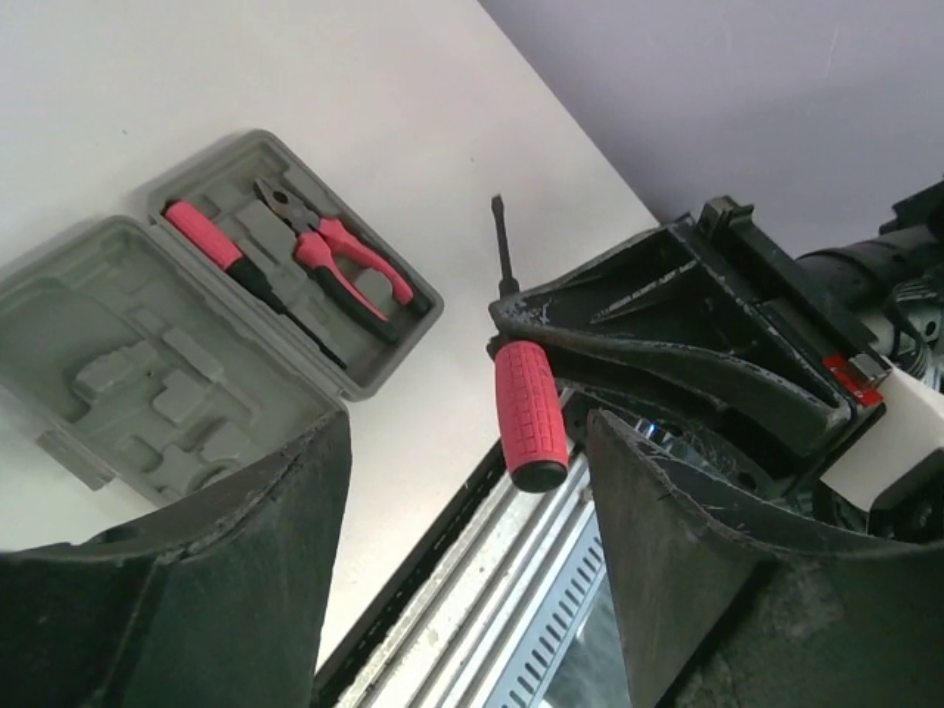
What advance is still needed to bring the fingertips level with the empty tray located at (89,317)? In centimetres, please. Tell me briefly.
Still 16.1 cm.
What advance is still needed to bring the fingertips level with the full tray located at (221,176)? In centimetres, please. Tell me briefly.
Still 29.3 cm.
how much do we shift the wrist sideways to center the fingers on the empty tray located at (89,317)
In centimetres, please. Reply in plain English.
Roughly 23.5 cm to the left for the empty tray located at (89,317).
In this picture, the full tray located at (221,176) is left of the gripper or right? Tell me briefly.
Confirmed: left.
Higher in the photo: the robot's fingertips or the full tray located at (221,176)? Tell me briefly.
The full tray located at (221,176) is higher in the photo.
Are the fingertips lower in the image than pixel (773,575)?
No.
